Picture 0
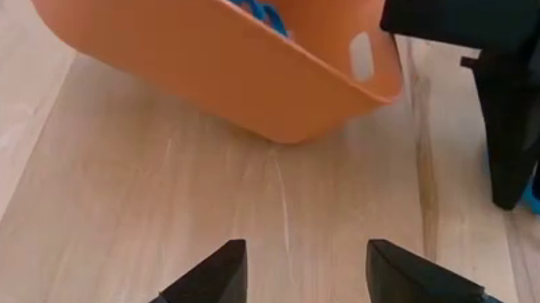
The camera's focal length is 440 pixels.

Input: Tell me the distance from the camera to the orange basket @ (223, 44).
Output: 16.0 cm
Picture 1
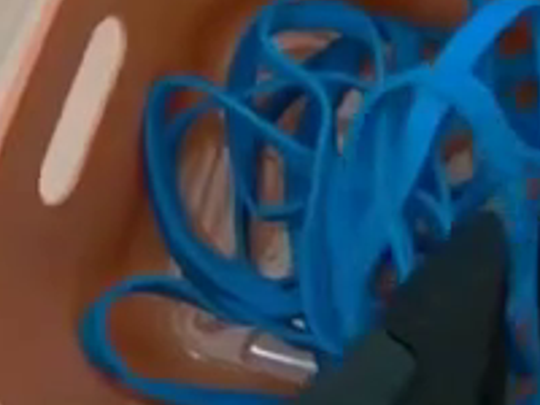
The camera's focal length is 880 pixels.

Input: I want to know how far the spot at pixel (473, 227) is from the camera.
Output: 9.7 cm
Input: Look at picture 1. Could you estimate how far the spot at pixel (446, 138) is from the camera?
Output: 16.1 cm
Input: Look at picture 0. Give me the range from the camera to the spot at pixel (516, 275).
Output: 20.8 cm
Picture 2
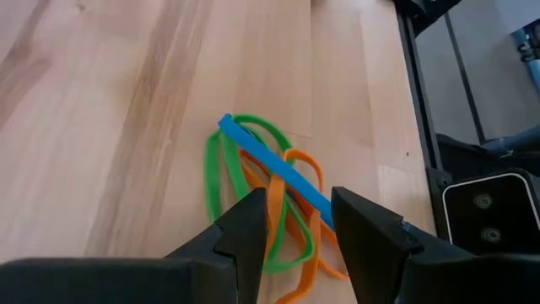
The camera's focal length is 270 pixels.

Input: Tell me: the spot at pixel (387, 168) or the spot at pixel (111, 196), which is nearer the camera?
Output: the spot at pixel (111, 196)
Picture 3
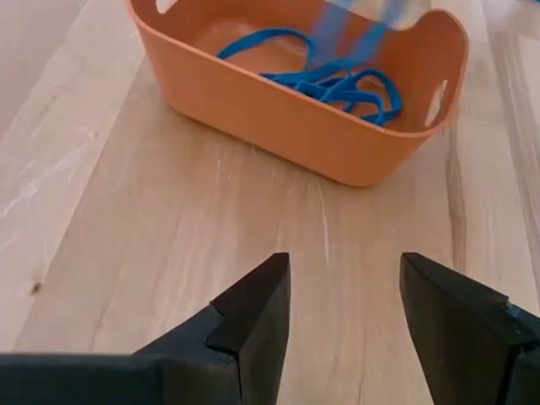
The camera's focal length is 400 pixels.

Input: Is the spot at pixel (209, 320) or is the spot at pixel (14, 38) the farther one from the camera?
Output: the spot at pixel (14, 38)
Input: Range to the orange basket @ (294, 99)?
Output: 16.5 cm
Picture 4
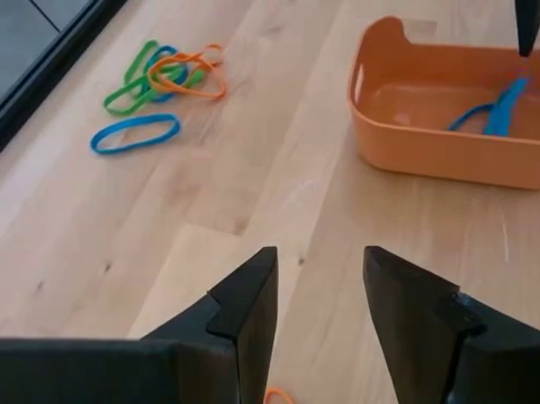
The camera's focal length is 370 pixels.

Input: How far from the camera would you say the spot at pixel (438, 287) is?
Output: 7.6 cm
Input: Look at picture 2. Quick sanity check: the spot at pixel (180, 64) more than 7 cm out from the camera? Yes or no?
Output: yes
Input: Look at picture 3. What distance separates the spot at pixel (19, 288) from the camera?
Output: 17.3 cm
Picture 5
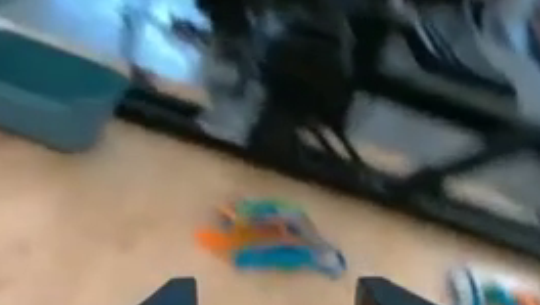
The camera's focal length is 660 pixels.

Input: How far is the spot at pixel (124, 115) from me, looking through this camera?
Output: 70.0 cm
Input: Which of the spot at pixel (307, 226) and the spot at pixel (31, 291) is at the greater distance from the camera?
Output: the spot at pixel (307, 226)
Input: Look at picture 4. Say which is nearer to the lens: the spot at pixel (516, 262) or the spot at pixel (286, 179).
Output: the spot at pixel (516, 262)
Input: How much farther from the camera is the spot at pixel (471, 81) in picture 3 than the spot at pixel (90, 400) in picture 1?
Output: 12.3 cm
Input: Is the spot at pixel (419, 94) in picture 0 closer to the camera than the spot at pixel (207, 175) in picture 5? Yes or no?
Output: yes
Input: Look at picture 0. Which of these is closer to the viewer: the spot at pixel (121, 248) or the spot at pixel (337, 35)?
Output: the spot at pixel (121, 248)
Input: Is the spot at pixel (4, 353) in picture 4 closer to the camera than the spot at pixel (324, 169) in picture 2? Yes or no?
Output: yes
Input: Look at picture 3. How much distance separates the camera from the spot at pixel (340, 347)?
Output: 17.4 cm
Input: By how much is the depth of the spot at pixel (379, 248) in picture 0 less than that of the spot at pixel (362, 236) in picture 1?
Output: 5.9 cm
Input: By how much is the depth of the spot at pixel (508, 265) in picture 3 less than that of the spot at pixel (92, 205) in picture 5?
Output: 32.7 cm
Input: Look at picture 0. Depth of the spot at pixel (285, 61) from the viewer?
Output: 16.5 cm
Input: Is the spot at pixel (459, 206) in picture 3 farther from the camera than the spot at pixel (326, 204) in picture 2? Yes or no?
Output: yes
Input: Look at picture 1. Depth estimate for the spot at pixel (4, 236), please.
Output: 14.5 cm
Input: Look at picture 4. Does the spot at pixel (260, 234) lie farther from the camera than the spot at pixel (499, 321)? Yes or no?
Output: yes
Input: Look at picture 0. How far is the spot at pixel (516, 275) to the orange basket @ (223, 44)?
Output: 17.6 cm
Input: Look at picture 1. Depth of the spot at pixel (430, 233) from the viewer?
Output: 16.0 cm
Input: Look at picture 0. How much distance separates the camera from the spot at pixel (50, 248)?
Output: 17.1 cm
